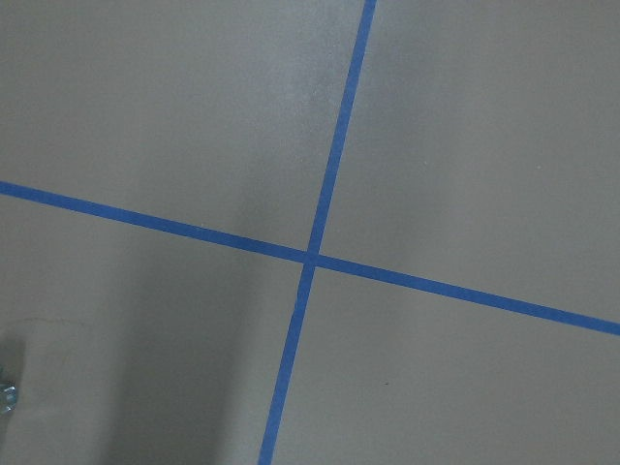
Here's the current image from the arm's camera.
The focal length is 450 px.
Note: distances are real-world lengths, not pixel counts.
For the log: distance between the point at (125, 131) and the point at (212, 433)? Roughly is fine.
~26 centimetres
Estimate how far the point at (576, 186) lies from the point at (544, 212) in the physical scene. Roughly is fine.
~4 centimetres
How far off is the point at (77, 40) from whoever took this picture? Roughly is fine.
~38 centimetres
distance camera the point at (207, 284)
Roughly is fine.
~36 centimetres
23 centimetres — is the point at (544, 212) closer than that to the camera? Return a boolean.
false
